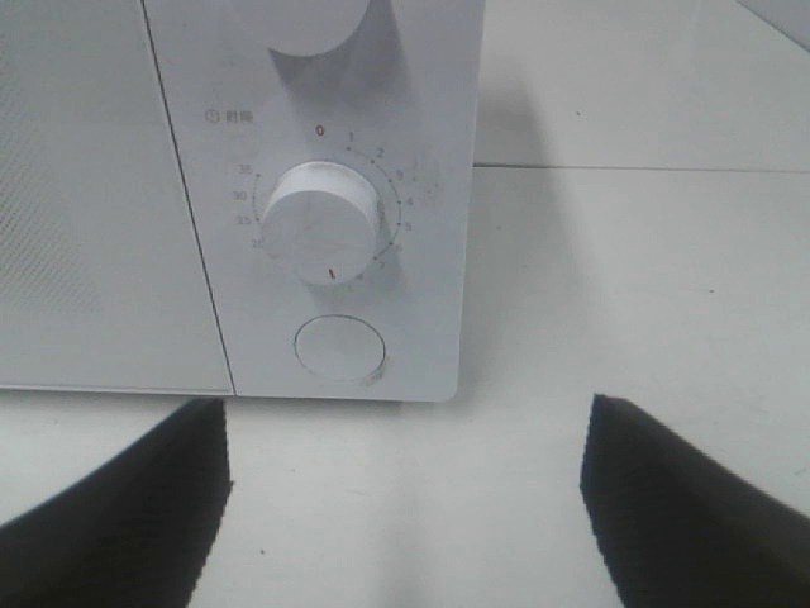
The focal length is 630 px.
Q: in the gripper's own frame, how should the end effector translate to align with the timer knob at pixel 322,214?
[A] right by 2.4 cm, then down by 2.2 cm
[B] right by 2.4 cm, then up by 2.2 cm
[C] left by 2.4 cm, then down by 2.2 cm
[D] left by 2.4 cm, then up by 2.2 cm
[D]
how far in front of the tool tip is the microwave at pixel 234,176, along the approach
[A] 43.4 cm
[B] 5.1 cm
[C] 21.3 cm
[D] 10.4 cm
[D]
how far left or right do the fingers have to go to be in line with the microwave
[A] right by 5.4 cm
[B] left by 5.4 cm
[B]
